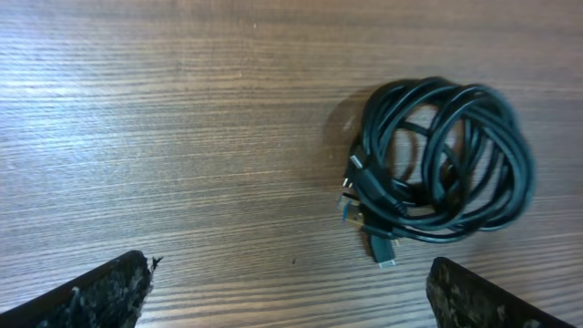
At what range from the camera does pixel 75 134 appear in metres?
0.17

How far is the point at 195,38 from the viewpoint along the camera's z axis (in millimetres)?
184

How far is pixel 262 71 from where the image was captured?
0.19 meters

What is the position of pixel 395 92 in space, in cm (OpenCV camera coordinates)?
(7.0, -4.9, 20.0)

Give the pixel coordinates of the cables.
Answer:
[443,159]

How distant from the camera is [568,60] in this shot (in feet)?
0.80

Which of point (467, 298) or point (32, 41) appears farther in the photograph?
point (32, 41)

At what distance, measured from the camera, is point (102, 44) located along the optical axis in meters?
0.17

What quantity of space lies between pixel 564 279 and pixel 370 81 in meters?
0.26

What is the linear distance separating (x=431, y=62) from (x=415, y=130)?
0.176ft

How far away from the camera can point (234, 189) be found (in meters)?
0.20

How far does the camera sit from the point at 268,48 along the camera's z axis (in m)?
0.19

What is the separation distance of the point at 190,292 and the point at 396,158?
17.2cm

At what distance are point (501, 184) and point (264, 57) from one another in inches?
7.68

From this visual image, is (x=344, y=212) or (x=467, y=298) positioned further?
(x=344, y=212)

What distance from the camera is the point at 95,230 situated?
0.18 metres

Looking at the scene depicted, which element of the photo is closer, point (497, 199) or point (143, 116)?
point (143, 116)

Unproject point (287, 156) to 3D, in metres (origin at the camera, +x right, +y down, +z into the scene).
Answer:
(-0.003, -0.006, 0.202)
